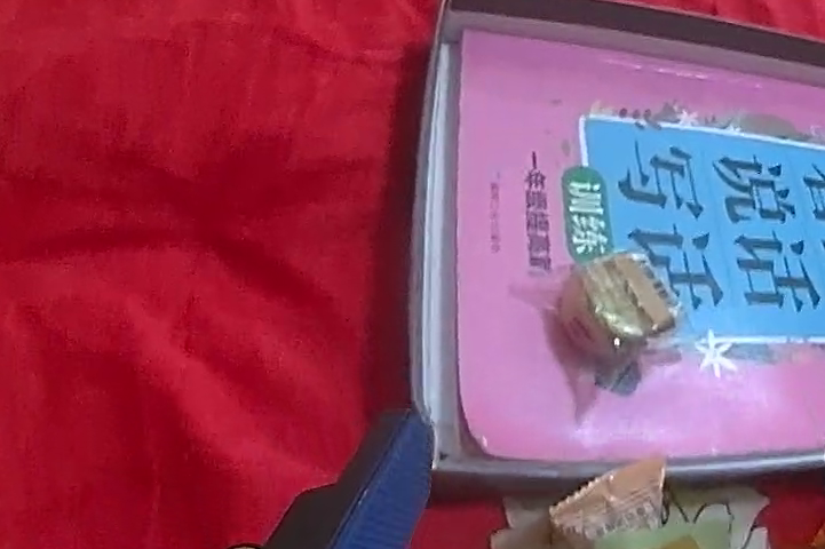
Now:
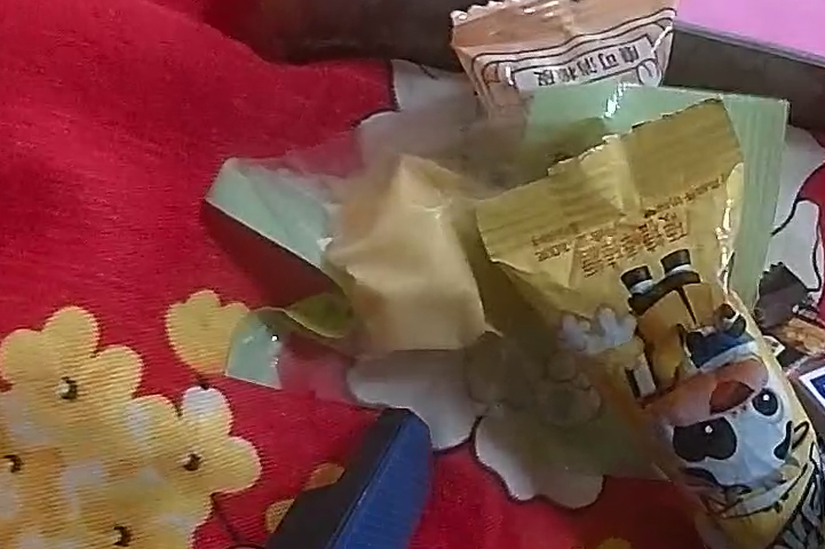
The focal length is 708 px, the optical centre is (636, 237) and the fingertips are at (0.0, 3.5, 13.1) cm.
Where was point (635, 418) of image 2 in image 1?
out of view
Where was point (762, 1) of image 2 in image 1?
[720, 406]
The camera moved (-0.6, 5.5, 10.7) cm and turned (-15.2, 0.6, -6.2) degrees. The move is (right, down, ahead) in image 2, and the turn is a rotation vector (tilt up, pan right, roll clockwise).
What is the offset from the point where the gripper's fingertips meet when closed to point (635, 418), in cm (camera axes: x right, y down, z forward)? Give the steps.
Same point in image 1: out of view, so can't triangulate
Estimated depth ≈ 10.3 cm
Right of the camera = (x - centre x) * depth / focal length = (635 - 636) * 10.3 / 708 = 0.0 cm
Down from the camera = (y - centre y) * depth / focal length = (418 - 237) * 10.3 / 708 = 2.6 cm
From the fingertips = (right, down, depth) - fingertips = (0.0, 2.6, 10.3) - (0.0, 3.5, 13.1) = (0.0, -0.9, -2.8) cm
Between the fingers? maybe
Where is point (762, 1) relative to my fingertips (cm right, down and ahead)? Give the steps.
Same point in image 1: (720, 406)
Lens distortion: too large to triangulate
Estimated depth ≈ 17.4 cm
Right of the camera ≈ 3.3 cm
Down from the camera ≈ -6.1 cm
From the fingertips = (right, down, depth) - fingertips = (3.3, -6.1, 17.4) - (0.0, 3.5, 13.1) = (3.3, -9.6, 4.3) cm
Between the fingers? no
